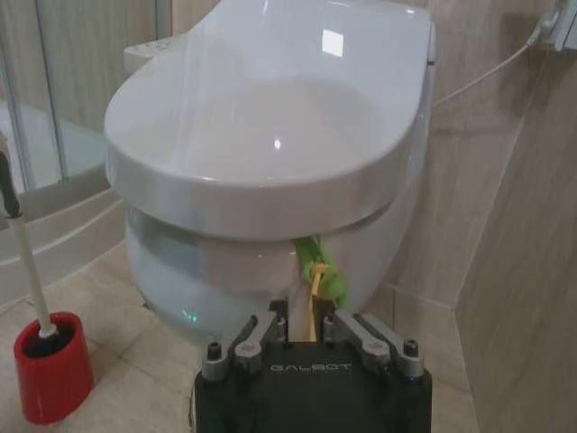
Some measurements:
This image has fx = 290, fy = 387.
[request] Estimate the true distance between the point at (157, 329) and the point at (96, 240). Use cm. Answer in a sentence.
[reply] The direct distance between the point at (157, 329) and the point at (96, 240) works out to 32.1 cm.
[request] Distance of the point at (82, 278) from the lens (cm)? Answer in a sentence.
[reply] From where the picture was taken, the point at (82, 278) is about 79.6 cm away.
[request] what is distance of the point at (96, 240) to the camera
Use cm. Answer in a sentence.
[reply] From the lens, the point at (96, 240) is about 84.7 cm away.
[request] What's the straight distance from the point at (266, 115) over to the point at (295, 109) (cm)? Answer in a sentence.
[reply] The point at (295, 109) lies at a distance from the point at (266, 115) of about 3.0 cm.
